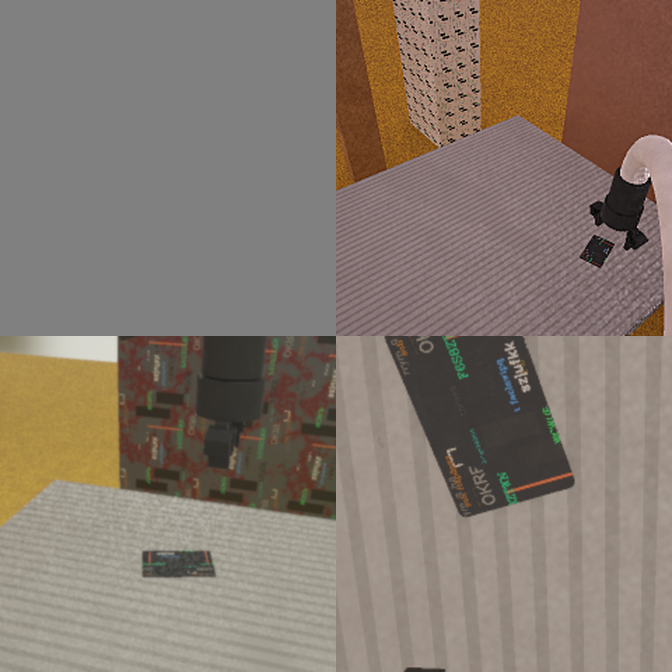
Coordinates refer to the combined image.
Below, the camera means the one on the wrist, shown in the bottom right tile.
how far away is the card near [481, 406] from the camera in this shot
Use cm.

25.6 centimeters or so.

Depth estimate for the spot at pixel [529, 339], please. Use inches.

9.5 inches or so.

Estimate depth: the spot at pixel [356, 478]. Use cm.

It's about 28.1 centimeters away.

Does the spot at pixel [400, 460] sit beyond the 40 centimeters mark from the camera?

No.

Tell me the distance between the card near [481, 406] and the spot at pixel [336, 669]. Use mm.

About 156 millimeters apart.

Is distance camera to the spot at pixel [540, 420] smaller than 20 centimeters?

No.

